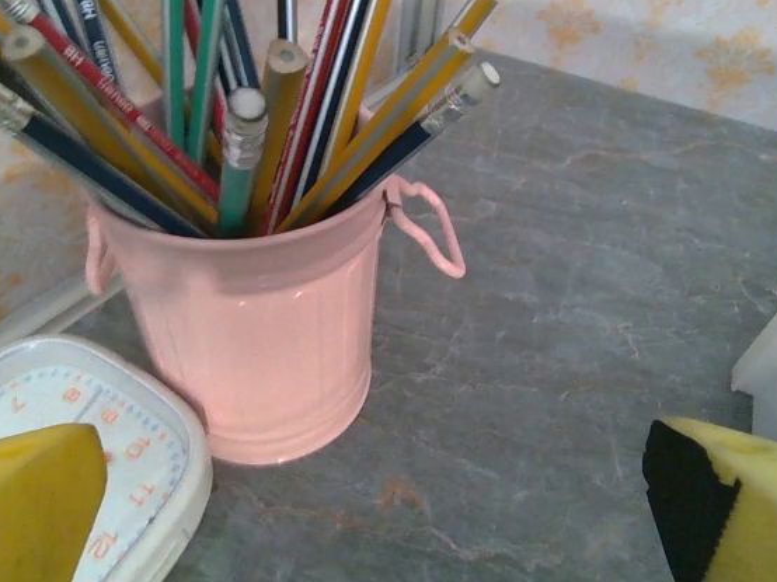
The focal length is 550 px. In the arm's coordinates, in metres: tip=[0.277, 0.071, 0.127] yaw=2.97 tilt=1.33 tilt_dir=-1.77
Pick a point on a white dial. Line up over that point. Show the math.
White dial: at (135, 481)
Where the gripper would land: below the picture
Gap right in the picture ~ -0.067 m
Gap up in the picture ~ 0.034 m
Picture right, in the arm's axes = (cos(yaw), sin(yaw)) = (cos(2.97), sin(2.97)) = (-0.985, 0.171)
Picture up, in the arm's axes = (-sin(yaw), cos(yaw)) = (-0.171, -0.985)
Move = gap right * picture right + gap up * picture up = -0.067 * (-0.985, 0.171) + 0.034 * (-0.171, -0.985) = (0.060, -0.045) m
New position = tip + move = (0.277, 0.071) + (0.060, -0.045) = (0.337, 0.026) m
Distance to move = sqrt(0.060**2 + (-0.045)**2) = 0.075 m
Lined up to begin with (within 0.02 m)? 0.075 >= 0.02, so no
